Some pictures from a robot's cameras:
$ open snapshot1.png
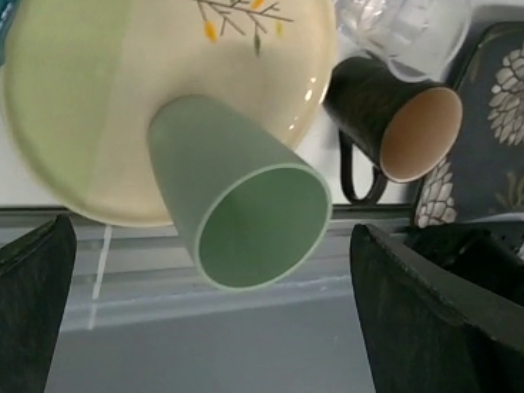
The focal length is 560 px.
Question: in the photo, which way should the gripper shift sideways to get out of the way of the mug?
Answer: Left.

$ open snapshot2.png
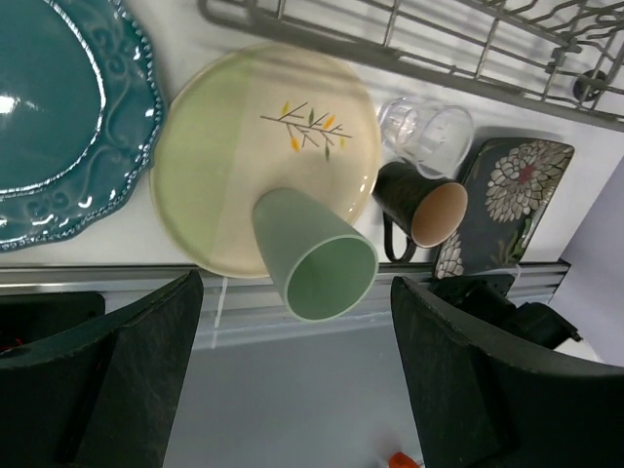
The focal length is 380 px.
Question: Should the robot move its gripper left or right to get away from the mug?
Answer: Left.

